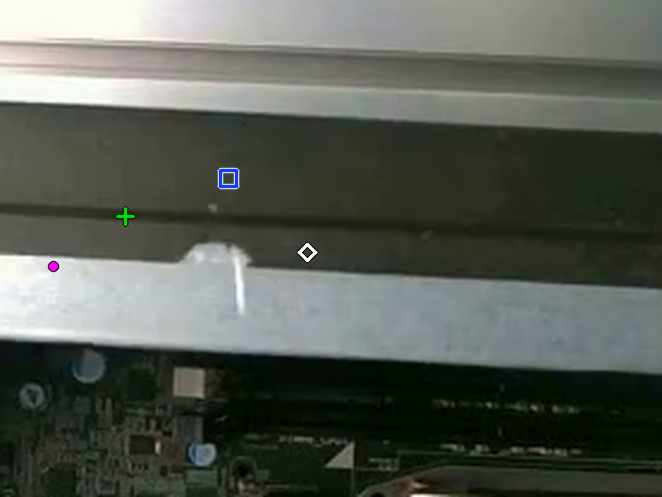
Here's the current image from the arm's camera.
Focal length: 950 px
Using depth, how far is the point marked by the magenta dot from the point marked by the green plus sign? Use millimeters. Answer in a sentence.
That's roughly 7 millimeters.
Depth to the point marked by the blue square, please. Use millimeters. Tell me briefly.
75 millimeters.
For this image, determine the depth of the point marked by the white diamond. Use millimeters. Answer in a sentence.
I'd say 74 millimeters.
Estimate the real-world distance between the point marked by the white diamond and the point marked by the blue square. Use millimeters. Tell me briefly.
Best guess: 8 millimeters.
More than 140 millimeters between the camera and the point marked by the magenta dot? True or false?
False.
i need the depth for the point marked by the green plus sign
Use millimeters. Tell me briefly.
Maybe 76 millimeters.
